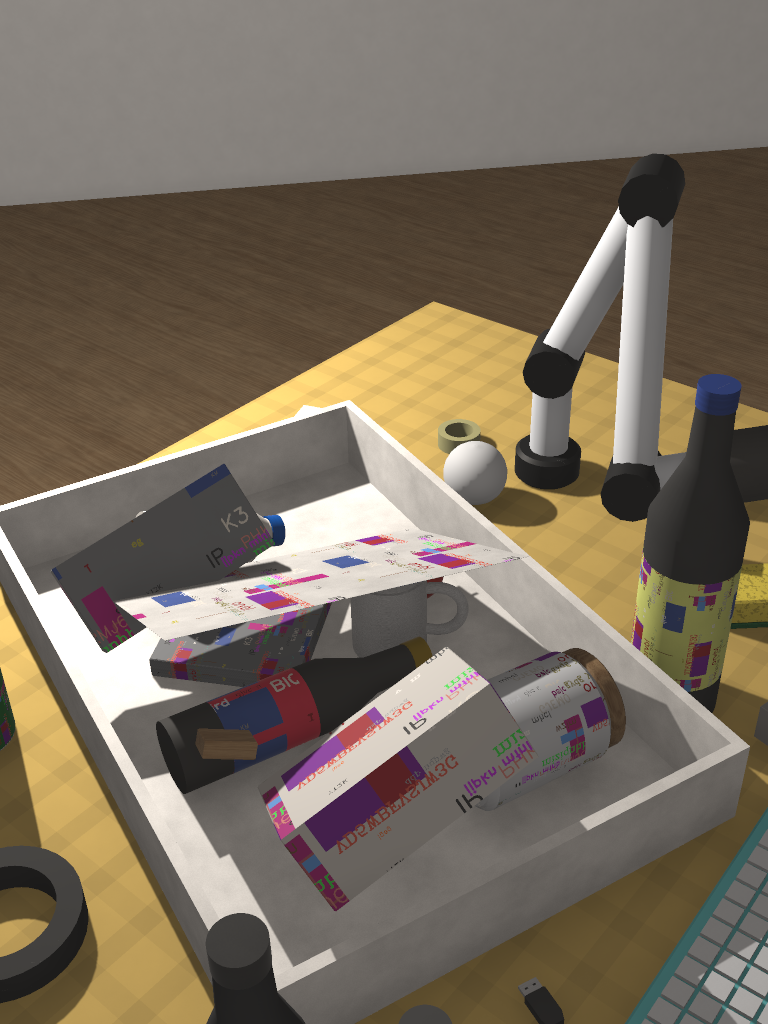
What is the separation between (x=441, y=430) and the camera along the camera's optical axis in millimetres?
1350

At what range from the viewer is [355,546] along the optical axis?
3.566 feet

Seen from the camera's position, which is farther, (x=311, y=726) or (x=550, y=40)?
(x=550, y=40)

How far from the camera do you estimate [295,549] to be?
119.8 centimetres

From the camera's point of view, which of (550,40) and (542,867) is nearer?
(542,867)

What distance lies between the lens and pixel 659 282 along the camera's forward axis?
109.5 cm

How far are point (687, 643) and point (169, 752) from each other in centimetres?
41.2

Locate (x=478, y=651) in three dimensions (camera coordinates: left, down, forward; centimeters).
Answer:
(-8.4, 12.4, 106.8)

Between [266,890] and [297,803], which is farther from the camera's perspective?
[266,890]

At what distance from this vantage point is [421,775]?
77.0cm

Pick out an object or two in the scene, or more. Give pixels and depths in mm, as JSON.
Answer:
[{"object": "bottle", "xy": [695, 551], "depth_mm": 888}]

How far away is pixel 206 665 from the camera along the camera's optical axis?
3.378ft

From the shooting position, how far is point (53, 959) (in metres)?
0.801

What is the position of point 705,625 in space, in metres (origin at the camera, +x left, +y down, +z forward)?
(-0.249, 0.088, 0.928)

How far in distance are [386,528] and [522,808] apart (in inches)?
15.15

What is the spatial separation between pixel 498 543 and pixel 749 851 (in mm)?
347

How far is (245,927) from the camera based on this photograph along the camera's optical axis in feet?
1.869

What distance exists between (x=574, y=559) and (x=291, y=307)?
2.296m
